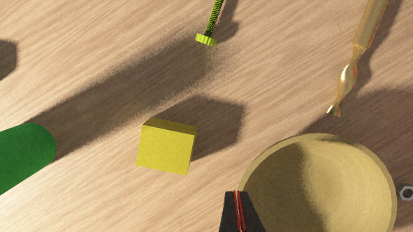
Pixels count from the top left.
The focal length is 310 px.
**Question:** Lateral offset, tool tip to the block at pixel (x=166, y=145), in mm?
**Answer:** Left 38mm

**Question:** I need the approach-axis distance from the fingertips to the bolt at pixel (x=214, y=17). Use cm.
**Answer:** 4cm

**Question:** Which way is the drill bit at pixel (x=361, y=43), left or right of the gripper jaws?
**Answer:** Right

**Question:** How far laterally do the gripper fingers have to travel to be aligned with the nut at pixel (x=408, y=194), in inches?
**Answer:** Right 5in

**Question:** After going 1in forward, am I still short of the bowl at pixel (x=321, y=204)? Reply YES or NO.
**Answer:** YES

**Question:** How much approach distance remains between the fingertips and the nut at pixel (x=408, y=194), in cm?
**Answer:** 4cm

